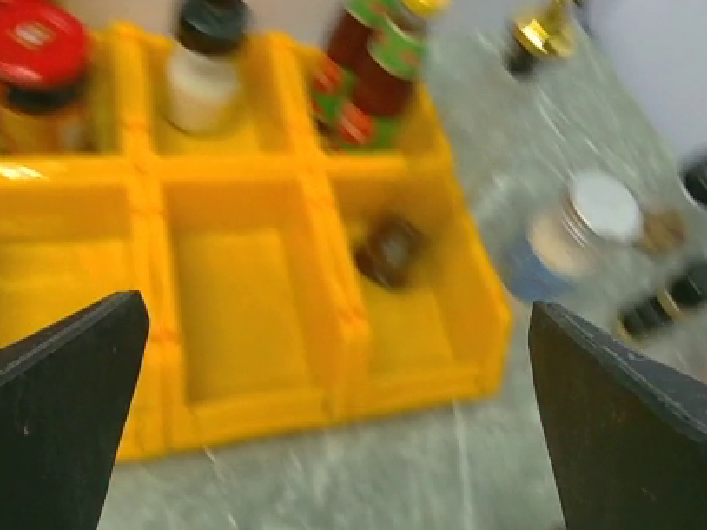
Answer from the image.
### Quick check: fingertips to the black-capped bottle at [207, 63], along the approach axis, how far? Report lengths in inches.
13.7

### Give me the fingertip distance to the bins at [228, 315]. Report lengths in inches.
14.6

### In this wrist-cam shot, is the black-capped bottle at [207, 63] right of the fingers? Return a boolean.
False

